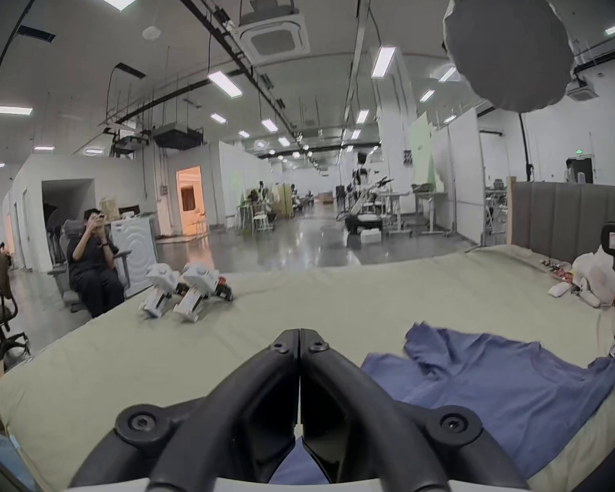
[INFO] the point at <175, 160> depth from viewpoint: 637 cm
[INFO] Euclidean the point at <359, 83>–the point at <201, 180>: 585 cm
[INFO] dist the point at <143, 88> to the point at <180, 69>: 154 cm
